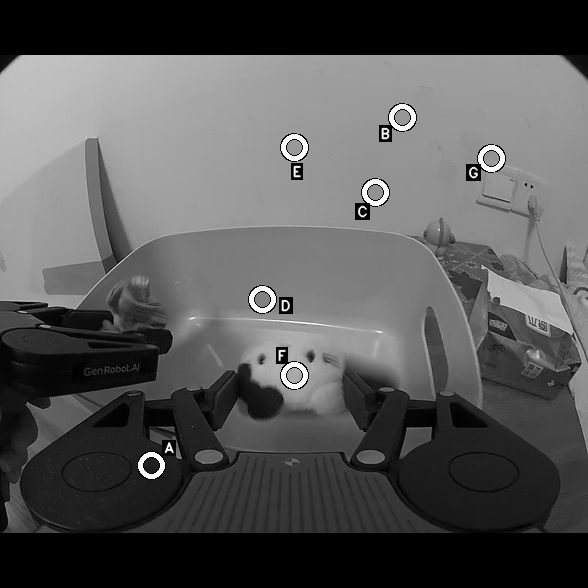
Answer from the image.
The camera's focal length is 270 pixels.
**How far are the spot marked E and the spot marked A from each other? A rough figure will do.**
49 centimeters

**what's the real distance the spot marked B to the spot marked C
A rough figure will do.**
15 centimeters

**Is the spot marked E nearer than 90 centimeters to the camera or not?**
yes

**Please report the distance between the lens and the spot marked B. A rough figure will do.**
34 centimeters

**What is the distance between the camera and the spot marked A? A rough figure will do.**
5 centimeters

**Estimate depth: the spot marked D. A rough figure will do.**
31 centimeters

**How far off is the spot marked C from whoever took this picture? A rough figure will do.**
44 centimeters

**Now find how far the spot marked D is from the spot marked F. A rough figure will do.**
19 centimeters

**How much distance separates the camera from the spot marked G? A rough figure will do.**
34 centimeters

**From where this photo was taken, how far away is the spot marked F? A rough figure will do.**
13 centimeters

